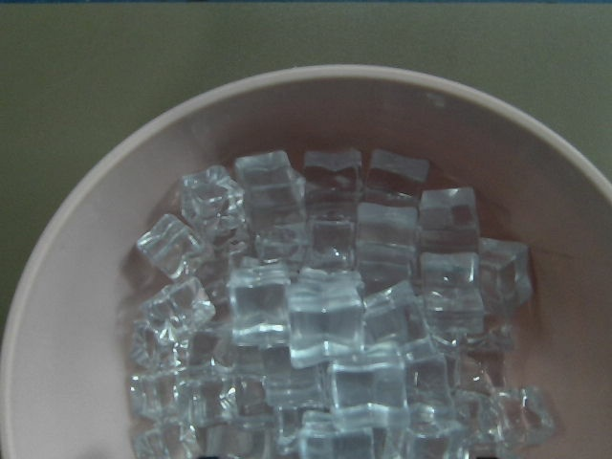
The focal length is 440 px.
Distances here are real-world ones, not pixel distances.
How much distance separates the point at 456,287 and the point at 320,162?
0.230ft

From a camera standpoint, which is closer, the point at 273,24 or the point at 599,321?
the point at 599,321

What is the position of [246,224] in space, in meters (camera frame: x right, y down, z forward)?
(-0.023, -0.001, 0.168)

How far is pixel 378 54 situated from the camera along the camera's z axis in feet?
0.705

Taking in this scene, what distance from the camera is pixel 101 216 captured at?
0.456 ft

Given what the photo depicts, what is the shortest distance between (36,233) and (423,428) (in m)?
0.205

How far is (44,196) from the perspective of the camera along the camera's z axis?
22.5 centimetres

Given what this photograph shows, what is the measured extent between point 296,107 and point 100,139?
0.132 m

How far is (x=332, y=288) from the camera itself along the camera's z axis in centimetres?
16.1

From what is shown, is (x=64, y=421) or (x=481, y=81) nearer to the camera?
(x=64, y=421)

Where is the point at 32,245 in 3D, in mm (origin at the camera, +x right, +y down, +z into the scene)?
(-142, 9, 227)

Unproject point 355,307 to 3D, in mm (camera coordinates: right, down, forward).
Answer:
(17, 28, 155)

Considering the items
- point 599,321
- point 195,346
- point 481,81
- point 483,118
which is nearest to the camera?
point 483,118

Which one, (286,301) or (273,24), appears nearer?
(286,301)

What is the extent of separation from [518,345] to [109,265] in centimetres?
16.4

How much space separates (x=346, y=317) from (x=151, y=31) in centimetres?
16.9

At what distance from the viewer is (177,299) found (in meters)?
0.172

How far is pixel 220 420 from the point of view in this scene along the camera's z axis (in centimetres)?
17.8

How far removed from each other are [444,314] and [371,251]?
0.036 metres

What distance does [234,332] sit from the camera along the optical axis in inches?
6.59

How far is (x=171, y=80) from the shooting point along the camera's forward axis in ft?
0.719

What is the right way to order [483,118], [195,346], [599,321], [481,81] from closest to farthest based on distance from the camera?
[483,118], [599,321], [195,346], [481,81]

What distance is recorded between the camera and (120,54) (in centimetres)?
21.9
